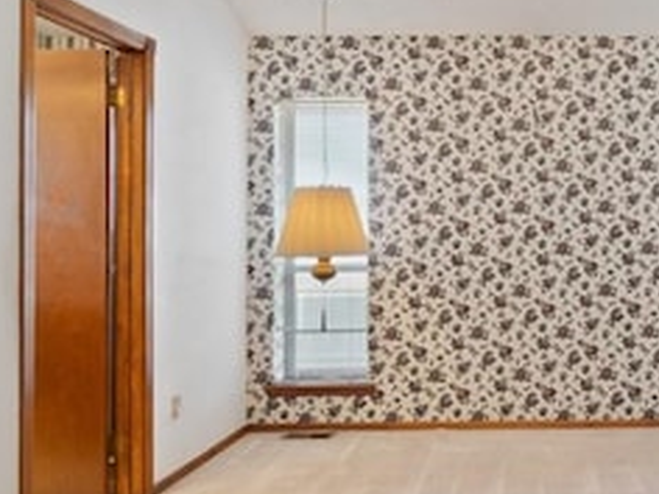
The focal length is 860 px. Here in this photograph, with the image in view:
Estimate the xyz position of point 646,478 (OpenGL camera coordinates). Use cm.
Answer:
(154, -114, -401)

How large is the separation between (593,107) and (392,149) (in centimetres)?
128

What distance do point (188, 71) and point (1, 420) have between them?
2095 mm

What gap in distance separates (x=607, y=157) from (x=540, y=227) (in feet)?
1.98

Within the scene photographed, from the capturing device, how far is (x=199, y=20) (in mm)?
4828

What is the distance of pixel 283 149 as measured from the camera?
5.66 meters

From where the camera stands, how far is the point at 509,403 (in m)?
5.25

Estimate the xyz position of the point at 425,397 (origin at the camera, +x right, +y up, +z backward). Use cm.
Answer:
(61, -93, -536)

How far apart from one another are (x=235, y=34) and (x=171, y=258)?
1595mm

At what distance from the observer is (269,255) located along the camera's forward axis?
18.2 feet

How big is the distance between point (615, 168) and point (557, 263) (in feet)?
2.28

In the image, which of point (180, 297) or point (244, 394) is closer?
point (180, 297)

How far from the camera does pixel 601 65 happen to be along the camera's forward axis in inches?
201

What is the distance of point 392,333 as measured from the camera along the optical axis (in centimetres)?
539

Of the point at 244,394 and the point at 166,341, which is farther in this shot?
the point at 244,394

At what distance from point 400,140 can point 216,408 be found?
1883mm

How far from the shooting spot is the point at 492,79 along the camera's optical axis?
5249mm

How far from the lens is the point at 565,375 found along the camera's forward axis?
5.17 meters

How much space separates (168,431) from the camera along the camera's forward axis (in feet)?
14.8

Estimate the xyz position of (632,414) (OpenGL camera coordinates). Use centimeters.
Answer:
(185, -104, -507)
